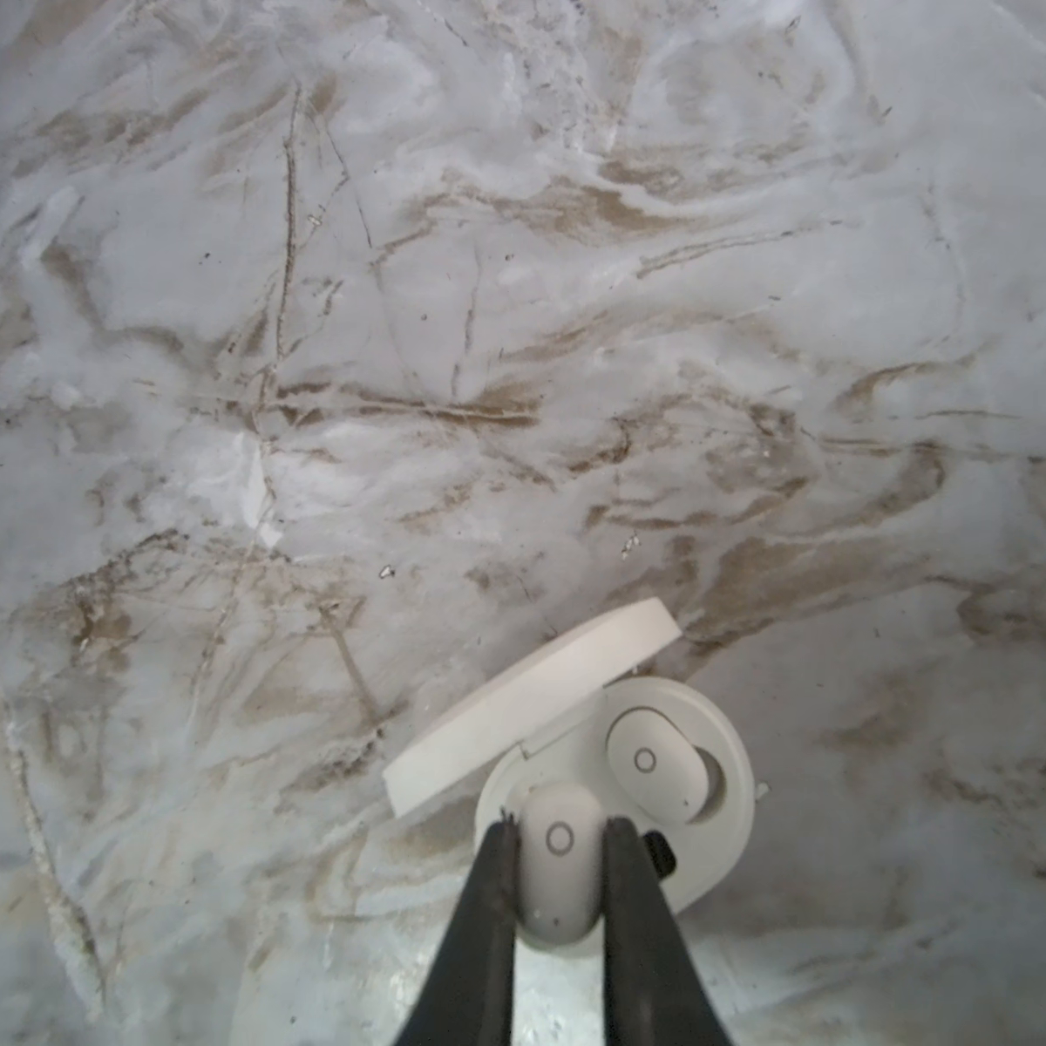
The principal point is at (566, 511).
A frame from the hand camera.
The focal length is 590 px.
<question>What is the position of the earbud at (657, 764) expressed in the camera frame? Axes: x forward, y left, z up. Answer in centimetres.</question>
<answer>11.6, -1.9, -4.6</answer>
